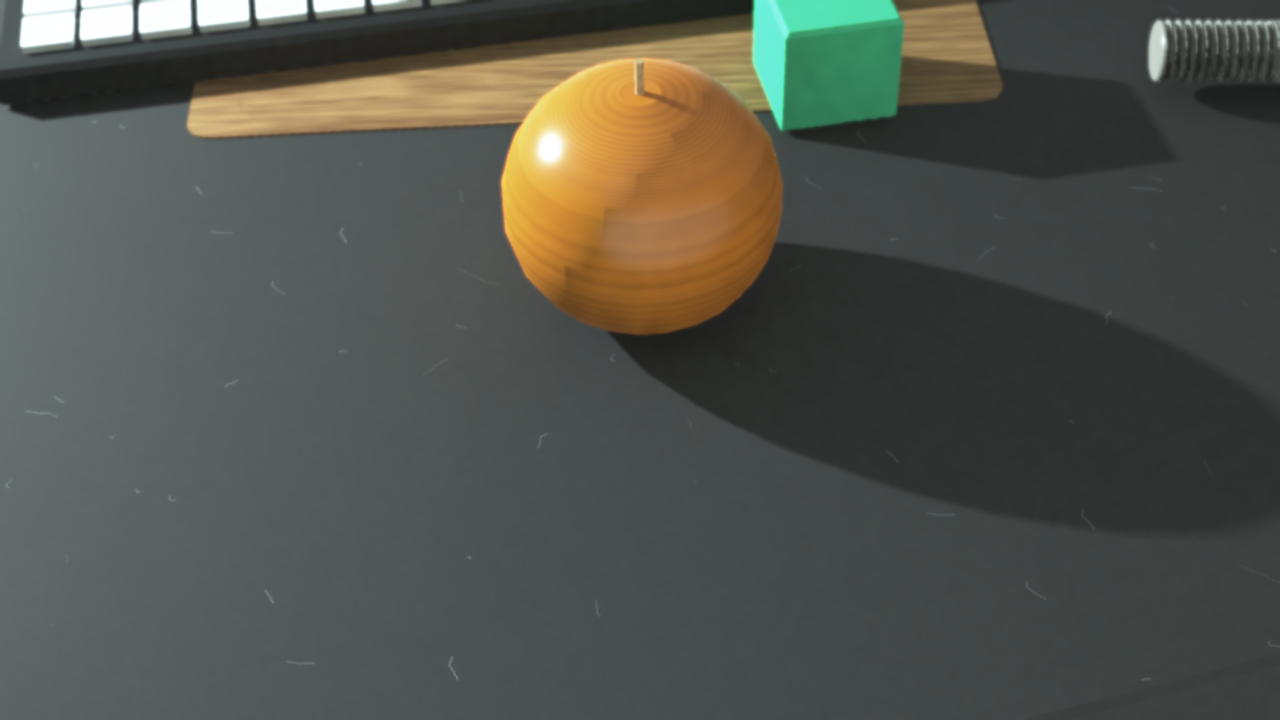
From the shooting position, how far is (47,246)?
562mm

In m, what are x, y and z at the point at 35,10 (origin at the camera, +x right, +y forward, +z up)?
(-0.200, 0.621, 0.116)

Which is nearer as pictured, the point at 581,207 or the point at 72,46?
the point at 581,207

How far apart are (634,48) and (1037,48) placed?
13.4 centimetres

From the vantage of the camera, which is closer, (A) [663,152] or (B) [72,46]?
(A) [663,152]

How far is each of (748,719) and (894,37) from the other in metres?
0.23

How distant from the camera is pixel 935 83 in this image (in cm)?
61.1

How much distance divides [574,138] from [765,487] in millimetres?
104

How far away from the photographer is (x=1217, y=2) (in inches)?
25.25

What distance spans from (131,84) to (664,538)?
0.848 feet

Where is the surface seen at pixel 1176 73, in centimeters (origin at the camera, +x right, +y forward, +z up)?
(16.9, 59.2, 9.0)

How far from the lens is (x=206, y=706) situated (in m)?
0.44

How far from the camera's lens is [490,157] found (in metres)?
0.59

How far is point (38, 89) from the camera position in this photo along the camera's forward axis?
1.996 ft

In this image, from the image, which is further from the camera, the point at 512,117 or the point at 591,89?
the point at 512,117

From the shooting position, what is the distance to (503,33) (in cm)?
62.6

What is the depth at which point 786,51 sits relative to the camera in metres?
0.57
